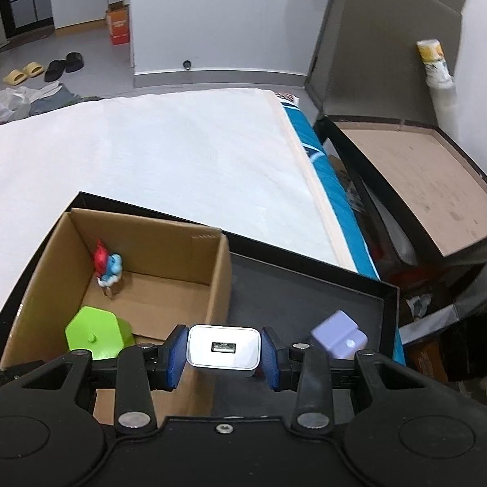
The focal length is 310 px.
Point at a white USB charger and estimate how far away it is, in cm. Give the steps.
Location: (224, 350)
Endpoints: (222, 372), (225, 326)
Span in pixels = √((225 - 222)² + (372 - 326)²) = 46 px
Real span ≈ 2.0 cm
Depth = focal length · real span / span in pixels = 310 · 2.0 / 46 = 13.5 cm
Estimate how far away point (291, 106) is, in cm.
53.3
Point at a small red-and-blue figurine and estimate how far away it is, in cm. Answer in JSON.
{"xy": [107, 265], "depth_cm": 28.6}
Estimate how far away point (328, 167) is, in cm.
46.3
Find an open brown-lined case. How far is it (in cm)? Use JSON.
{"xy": [419, 173], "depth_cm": 52.0}
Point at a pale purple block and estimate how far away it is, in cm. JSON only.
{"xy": [339, 336], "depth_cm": 27.4}
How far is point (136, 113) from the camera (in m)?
0.497
